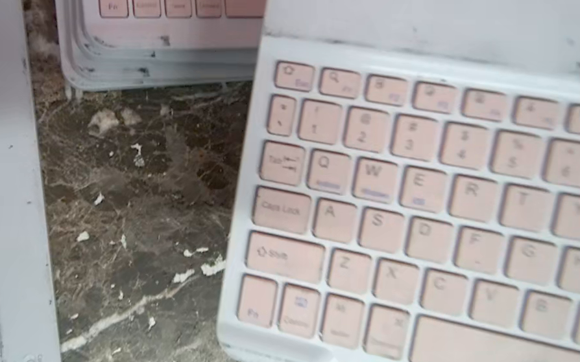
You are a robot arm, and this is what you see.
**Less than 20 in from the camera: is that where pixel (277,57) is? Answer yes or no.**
yes

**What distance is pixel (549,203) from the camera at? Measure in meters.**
around 0.174 m

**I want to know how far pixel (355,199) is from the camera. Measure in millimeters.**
around 170 mm

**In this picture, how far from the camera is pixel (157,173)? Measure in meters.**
around 0.238 m

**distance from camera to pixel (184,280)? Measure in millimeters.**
around 248 mm

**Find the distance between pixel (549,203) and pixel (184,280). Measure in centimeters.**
around 17.2 cm

